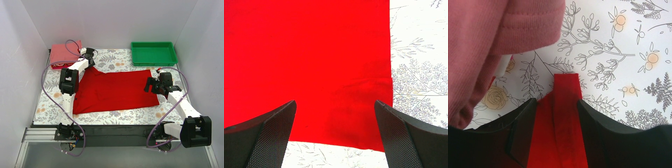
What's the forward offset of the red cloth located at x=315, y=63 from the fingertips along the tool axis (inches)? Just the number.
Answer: 3.5
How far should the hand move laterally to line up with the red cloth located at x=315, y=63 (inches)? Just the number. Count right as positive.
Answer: -1.3
